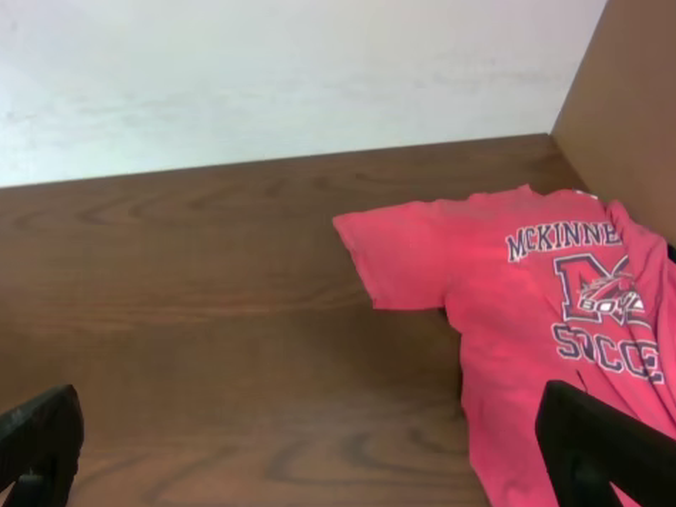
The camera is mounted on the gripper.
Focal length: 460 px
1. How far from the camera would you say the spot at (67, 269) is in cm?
From the lens, the spot at (67, 269) is about 71 cm away.
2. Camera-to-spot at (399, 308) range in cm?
Measured from the camera, the spot at (399, 308) is 66 cm away.
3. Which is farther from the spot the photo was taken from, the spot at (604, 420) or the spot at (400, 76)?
Ranking the spot at (604, 420) and the spot at (400, 76) by depth, the farther comes out as the spot at (400, 76).
